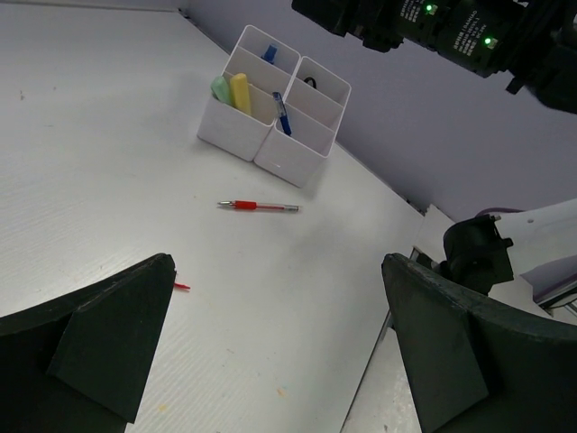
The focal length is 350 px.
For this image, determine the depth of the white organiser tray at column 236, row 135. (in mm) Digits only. 508
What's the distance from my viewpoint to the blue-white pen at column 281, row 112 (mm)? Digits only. 501
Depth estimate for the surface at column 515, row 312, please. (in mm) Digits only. 83
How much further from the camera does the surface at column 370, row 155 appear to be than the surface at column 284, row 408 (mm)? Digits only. 458
